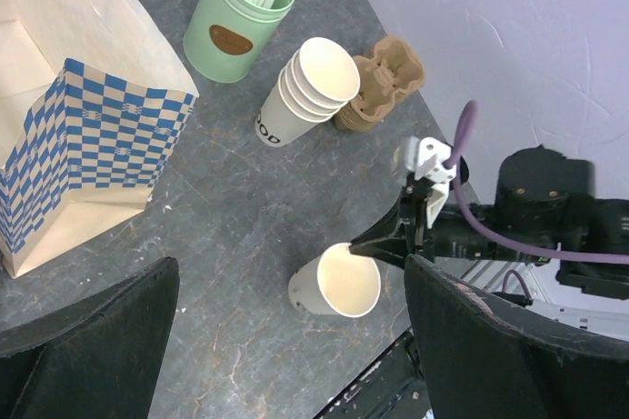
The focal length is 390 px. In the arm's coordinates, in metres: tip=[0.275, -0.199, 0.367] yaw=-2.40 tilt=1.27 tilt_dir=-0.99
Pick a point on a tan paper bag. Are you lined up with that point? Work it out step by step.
Tan paper bag: pixel (51, 93)
Where the gripper would land, going straight down: (148, 327)
Error right in the picture: about -0.101 m
Error up in the picture: about 0.102 m
Picture right, in the arm's axes = (cos(yaw), sin(yaw)) = (cos(-2.40), sin(-2.40)) = (-0.737, -0.675)
Picture up, in the arm's axes = (-sin(yaw), cos(yaw)) = (0.675, -0.737)
Move = error right * picture right + error up * picture up = -0.101 * (-0.737, -0.675) + 0.102 * (0.675, -0.737) = (0.143, -0.007) m
Goal = tip + move = (0.275, -0.199) + (0.143, -0.007) = (0.418, -0.206) m
Distance to move = sqrt(0.143^2 + (-0.007)^2) = 0.143 m
Lined up (within 0.02 m)? 0.143 >= 0.02, so no
